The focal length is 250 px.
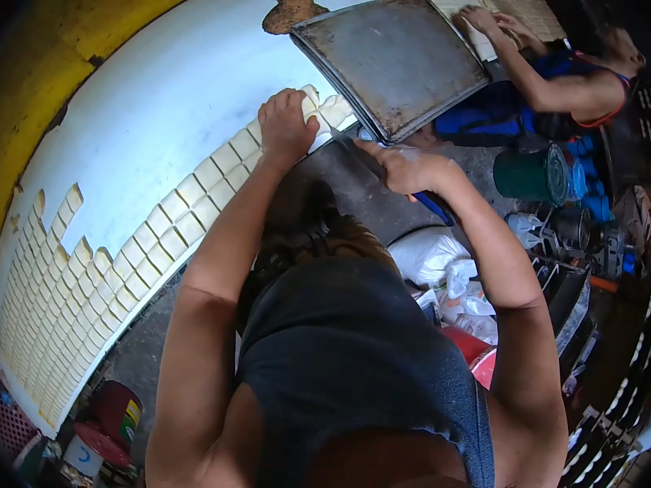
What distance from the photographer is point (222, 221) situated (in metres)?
0.325

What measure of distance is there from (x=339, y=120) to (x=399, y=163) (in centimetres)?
20.7

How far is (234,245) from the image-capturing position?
12.62 inches

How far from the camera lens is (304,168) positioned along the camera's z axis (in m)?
1.233

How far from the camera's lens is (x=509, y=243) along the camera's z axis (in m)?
0.259

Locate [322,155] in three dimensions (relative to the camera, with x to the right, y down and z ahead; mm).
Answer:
(-15, -449, 1215)

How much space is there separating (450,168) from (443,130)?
0.672 meters

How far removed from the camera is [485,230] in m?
0.271

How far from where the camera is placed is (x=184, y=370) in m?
0.185

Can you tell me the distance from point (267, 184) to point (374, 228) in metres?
1.097

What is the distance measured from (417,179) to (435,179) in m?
0.026

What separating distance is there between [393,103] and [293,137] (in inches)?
8.72

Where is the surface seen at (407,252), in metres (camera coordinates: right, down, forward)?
(0.445, 0.047, 1.317)

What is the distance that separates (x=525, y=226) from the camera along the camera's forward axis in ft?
4.448

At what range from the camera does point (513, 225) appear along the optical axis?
4.766ft

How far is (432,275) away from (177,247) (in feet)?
3.753

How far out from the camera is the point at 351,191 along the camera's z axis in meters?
1.306

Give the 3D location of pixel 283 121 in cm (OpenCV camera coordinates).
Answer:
(-7.0, -20.5, 38.1)
